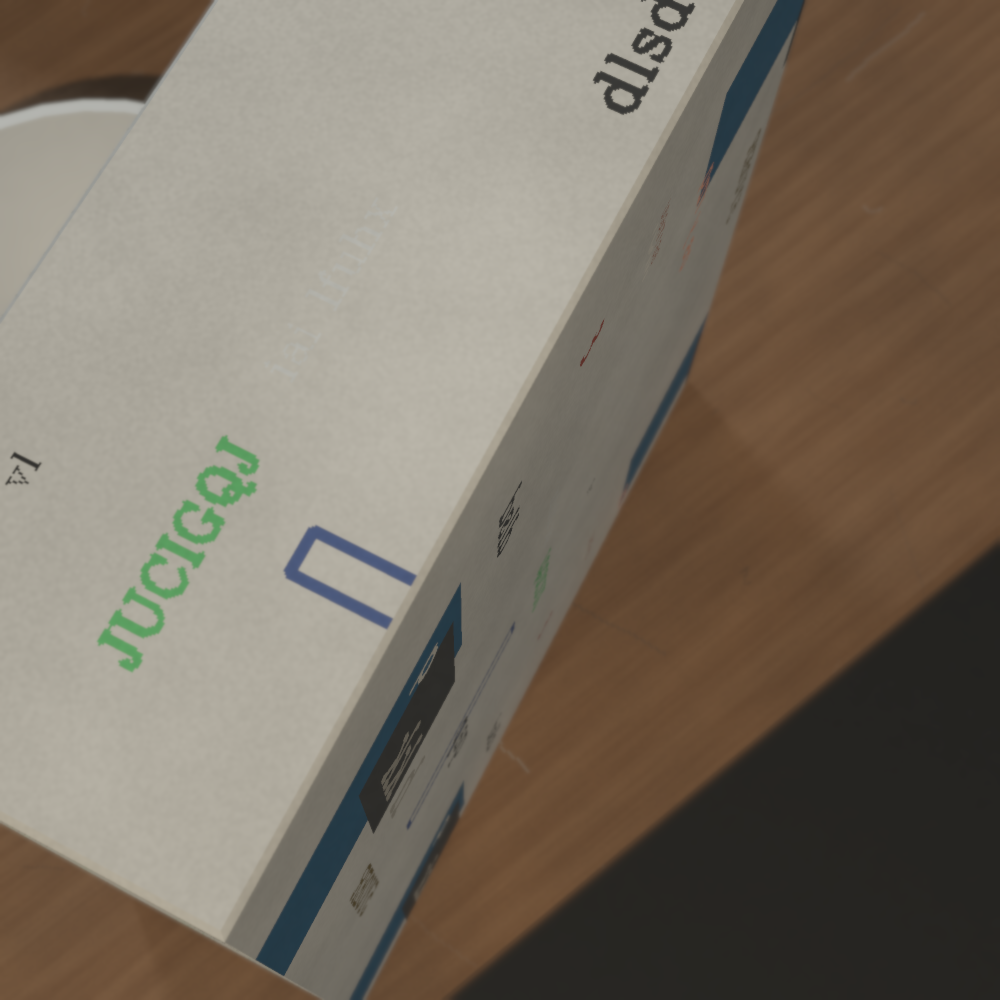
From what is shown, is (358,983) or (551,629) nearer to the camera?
(358,983)

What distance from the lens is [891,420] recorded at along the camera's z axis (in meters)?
0.415

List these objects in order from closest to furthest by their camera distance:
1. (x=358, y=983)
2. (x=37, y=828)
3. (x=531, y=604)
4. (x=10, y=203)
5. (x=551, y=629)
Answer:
1. (x=37, y=828)
2. (x=531, y=604)
3. (x=358, y=983)
4. (x=551, y=629)
5. (x=10, y=203)

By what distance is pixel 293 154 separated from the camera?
197mm

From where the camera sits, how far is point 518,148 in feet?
0.649

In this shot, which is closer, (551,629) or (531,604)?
(531,604)

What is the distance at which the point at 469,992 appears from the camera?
122.9 cm

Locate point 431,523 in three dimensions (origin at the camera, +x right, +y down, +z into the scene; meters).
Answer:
(-0.007, 0.003, 0.183)

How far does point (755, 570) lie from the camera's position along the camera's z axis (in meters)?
0.401

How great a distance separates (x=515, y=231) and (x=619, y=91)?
2.2 centimetres

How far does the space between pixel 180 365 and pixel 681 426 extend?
0.239 meters

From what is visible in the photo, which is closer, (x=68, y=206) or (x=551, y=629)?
(x=551, y=629)

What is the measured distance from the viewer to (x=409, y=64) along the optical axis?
0.201 m

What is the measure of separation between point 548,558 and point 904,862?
104.4cm

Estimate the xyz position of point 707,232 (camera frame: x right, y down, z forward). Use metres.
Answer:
(0.036, -0.046, 0.295)

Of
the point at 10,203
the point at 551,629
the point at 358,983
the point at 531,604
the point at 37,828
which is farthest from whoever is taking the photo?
the point at 10,203

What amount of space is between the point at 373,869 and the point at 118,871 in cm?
9.8

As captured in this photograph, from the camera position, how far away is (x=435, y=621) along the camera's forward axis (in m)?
0.203

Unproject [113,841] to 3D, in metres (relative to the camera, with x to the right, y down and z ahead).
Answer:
(-0.039, 0.034, 0.171)

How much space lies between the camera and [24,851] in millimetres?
377

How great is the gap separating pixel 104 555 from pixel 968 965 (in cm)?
117.6

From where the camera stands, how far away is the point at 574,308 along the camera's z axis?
7.57 inches
